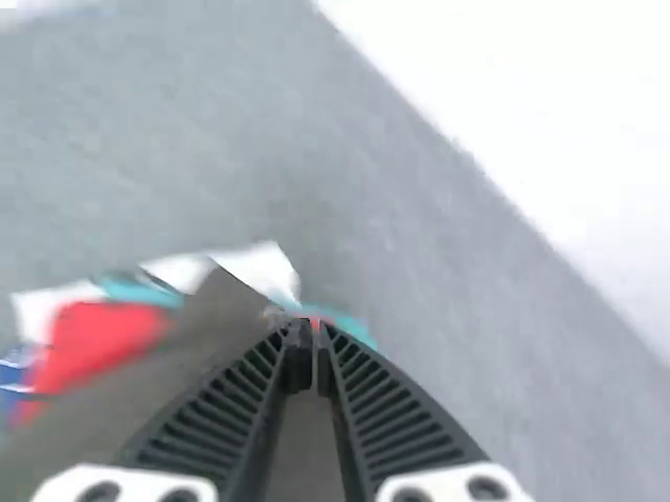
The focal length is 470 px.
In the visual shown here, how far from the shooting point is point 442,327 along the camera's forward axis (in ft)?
1.104

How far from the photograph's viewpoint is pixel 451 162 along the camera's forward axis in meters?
0.410

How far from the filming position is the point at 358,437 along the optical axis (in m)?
0.088

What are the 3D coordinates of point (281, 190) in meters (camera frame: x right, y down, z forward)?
(-0.049, -0.046, 0.357)

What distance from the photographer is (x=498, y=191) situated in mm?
407

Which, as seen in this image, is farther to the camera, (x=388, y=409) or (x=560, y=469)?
(x=560, y=469)

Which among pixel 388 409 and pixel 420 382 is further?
pixel 420 382

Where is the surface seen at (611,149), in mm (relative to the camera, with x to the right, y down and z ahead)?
(184, -71, 326)

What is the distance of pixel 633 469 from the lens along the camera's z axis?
319mm

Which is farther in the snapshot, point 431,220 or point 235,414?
point 431,220

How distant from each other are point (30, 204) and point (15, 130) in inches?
2.48

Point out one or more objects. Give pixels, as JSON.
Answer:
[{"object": "red shirt", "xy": [89, 335]}, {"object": "dark shirt", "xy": [188, 357]}]

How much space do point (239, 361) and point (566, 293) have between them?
0.333 meters

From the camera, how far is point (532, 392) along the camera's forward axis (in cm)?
32.8

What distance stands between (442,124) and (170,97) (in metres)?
0.231

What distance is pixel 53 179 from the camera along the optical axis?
0.317m

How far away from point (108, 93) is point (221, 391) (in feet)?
1.101

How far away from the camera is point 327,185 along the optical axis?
36.9cm
